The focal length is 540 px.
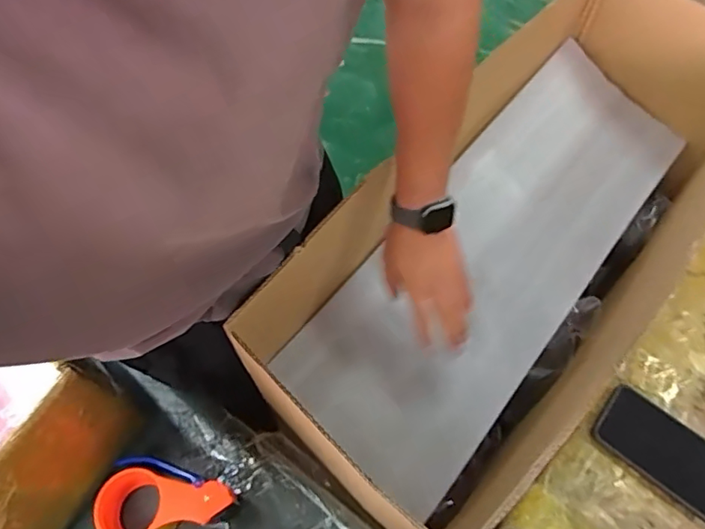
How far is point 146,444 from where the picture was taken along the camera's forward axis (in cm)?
70.7

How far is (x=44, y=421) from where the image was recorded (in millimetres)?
525

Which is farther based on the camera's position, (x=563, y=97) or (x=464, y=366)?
(x=563, y=97)

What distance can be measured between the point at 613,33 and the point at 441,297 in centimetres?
55.8

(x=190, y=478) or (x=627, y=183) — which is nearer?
(x=190, y=478)

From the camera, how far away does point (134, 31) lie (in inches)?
8.68

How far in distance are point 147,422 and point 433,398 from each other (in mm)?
386

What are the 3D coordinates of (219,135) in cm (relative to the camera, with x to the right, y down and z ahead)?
(-7.6, -7.4, 30.3)

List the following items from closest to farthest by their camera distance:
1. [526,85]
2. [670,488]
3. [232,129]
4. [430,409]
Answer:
[232,129]
[670,488]
[430,409]
[526,85]

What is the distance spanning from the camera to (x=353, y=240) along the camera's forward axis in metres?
0.68

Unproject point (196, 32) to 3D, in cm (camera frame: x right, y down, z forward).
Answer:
(-7.3, -10.9, 24.7)

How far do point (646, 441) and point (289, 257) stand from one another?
450 millimetres

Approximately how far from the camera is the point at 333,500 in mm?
676

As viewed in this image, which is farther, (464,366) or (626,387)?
(464,366)

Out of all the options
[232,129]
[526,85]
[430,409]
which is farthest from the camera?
[526,85]

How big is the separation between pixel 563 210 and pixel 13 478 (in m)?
0.79

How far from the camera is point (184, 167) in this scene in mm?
310

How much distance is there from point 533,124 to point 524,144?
0.04 m

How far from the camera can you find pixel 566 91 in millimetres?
894

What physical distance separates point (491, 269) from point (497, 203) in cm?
10.7

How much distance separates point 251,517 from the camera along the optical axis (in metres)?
0.67

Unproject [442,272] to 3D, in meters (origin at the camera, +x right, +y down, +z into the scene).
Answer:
(0.108, 0.007, 0.665)

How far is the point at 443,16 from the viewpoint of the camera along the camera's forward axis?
43.9cm
